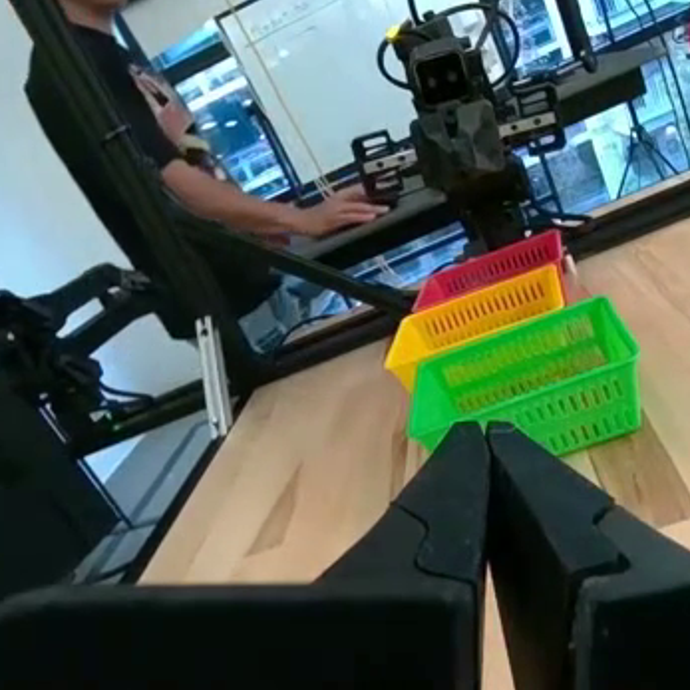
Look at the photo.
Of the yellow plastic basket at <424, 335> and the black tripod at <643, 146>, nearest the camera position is the yellow plastic basket.
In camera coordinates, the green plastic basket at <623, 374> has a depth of thirty-eight centimetres.
